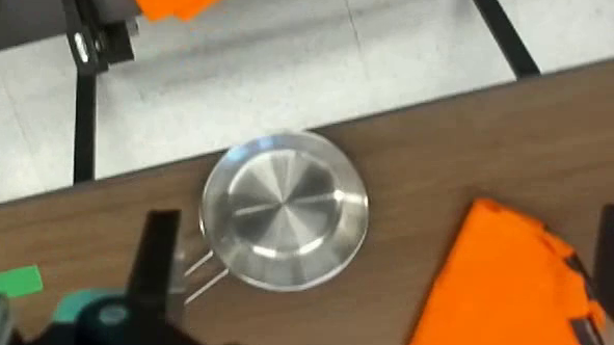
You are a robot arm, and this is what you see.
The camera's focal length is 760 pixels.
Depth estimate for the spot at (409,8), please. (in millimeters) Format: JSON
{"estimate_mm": 1324}

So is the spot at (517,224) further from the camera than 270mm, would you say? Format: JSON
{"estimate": true}

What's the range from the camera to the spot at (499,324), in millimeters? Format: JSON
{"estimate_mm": 675}

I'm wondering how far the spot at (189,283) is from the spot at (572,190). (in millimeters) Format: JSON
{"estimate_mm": 335}

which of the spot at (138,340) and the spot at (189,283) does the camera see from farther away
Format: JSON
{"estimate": "spot at (189,283)"}

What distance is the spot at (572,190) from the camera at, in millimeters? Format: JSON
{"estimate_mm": 657}

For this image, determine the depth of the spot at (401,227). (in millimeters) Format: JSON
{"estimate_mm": 656}

